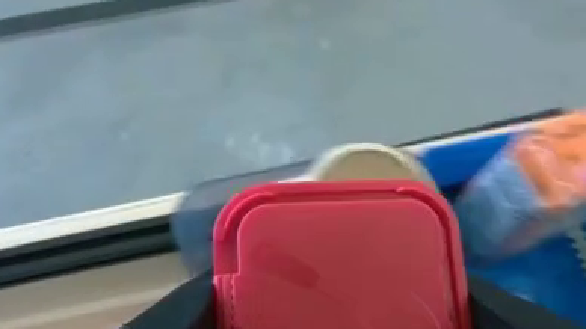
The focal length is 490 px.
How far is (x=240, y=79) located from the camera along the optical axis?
4.813 feet

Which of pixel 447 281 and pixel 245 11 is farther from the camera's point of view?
pixel 245 11

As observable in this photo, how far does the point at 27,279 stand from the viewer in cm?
30.8

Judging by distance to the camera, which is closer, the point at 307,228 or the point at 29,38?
the point at 307,228

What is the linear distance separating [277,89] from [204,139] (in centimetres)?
26.5

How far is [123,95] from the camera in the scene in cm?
142.8

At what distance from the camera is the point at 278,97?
56.44 inches

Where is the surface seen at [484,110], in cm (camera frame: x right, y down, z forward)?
(55.2, -15.3, 142.3)

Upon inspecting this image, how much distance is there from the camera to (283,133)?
4.495ft

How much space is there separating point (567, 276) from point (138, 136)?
3.976 feet

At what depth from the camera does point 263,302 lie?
8.3 centimetres

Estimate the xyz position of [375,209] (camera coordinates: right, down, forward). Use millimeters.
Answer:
(15, 8, 90)

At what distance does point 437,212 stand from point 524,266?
0.269 meters

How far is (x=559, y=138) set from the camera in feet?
0.741

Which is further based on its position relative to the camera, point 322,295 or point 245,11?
point 245,11

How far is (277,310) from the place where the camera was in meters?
0.083

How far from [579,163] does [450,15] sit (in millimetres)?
1524
